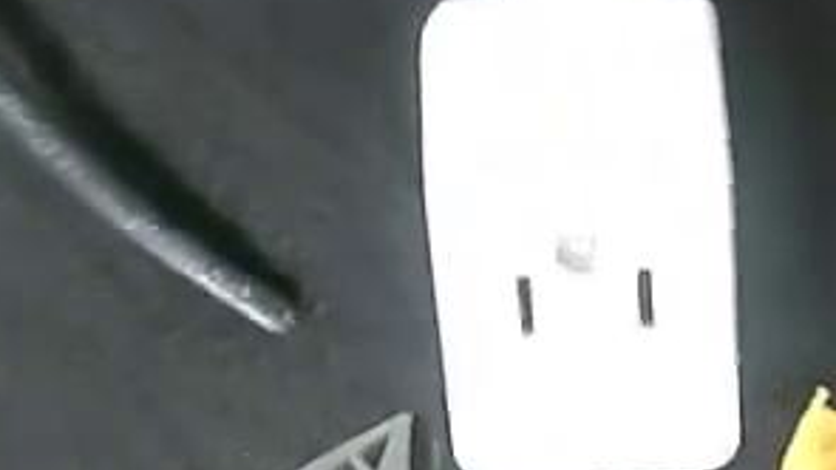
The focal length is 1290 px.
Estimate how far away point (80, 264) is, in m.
0.169
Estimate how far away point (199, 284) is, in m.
0.167
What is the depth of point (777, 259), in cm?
15.3
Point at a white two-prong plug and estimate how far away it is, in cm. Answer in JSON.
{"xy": [573, 120], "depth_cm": 12.5}
